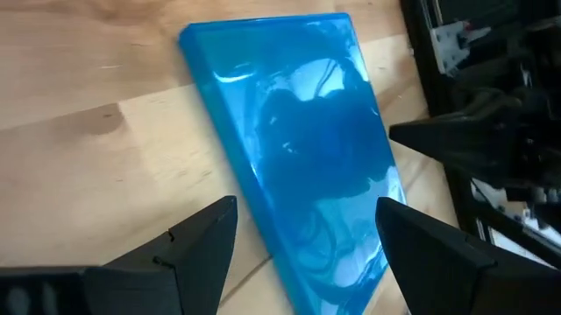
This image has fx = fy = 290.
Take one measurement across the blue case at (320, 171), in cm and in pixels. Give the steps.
True span ≈ 17.1 cm
Endpoints: (260, 19), (370, 296)
Apparent span = √((370 − 260)² + (296 − 19)²) = 298 px
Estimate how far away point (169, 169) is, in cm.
10.9
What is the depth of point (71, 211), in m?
0.09
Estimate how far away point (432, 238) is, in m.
0.07
